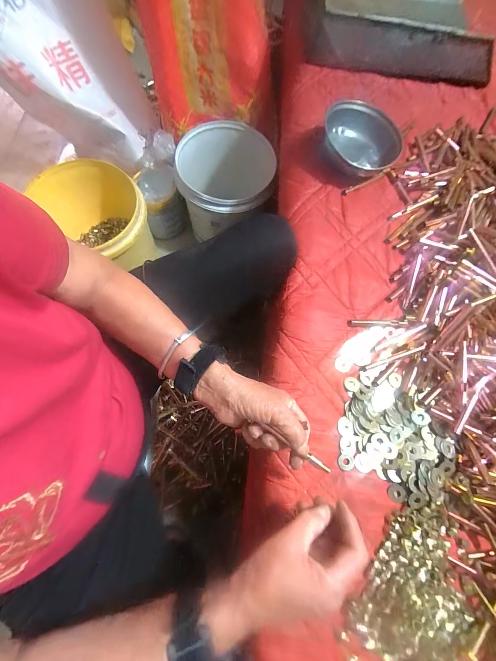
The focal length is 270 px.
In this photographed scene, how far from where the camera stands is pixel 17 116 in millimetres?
1250

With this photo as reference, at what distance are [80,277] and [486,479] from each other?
1.806 ft

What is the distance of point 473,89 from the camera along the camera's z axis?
58.9 cm

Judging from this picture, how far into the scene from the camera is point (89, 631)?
0.778ft

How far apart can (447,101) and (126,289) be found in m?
0.75

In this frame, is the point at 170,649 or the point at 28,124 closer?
the point at 170,649

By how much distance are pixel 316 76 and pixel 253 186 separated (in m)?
0.37

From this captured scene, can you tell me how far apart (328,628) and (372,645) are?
0.05m

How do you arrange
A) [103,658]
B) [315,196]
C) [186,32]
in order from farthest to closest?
[186,32] → [315,196] → [103,658]

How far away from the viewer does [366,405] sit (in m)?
0.38

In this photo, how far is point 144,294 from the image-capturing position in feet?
1.08

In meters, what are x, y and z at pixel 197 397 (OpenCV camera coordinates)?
(-0.057, 0.076, 0.311)

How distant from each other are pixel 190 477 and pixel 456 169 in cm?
83.8

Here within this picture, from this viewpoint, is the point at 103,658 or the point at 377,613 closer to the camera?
the point at 103,658

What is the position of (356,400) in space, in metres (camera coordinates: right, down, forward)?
(0.152, 0.099, 0.384)

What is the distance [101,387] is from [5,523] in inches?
5.00

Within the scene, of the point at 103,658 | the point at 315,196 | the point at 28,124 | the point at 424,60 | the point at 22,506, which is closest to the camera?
the point at 22,506

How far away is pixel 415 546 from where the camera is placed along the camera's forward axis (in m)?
0.33

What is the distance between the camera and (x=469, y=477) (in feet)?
1.20

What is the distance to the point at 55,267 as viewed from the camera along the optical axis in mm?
250

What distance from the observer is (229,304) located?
17.53 inches

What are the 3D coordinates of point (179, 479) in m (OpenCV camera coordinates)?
(-0.165, 0.359, 0.656)

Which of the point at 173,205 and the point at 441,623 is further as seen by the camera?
the point at 173,205
